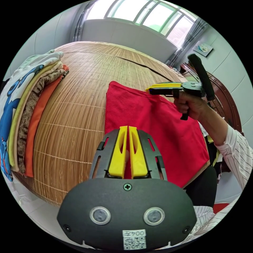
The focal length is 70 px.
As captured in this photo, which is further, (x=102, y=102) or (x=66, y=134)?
(x=102, y=102)

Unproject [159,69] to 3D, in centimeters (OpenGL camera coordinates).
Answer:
(51.6, 90.3, -90.2)

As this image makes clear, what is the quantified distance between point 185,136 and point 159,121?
0.229 meters

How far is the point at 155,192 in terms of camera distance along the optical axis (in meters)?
0.041

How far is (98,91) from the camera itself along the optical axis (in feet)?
0.970

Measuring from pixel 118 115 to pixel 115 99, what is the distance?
7.2cm

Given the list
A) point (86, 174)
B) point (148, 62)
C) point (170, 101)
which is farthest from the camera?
point (148, 62)

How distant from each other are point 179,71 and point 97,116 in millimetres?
3179

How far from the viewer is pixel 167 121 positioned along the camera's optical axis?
35.0 cm

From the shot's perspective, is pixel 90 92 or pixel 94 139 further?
pixel 90 92

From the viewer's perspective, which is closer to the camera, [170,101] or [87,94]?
[87,94]

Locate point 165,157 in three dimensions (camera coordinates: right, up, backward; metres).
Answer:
(0.154, -0.123, -0.257)

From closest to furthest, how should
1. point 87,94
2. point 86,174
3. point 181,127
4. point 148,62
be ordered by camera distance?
point 86,174
point 87,94
point 181,127
point 148,62

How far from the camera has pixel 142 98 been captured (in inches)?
13.34

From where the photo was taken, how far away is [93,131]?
0.715 ft

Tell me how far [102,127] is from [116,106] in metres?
0.087

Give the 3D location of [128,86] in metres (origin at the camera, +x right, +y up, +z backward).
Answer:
(0.012, 0.221, -0.384)

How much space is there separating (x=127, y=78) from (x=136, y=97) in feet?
0.675

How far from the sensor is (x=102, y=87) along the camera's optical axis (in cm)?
31.6

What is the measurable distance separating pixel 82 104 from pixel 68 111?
5.6 centimetres

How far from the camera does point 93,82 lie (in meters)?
0.312

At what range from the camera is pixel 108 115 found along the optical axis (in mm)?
239

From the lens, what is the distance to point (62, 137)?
0.570 ft
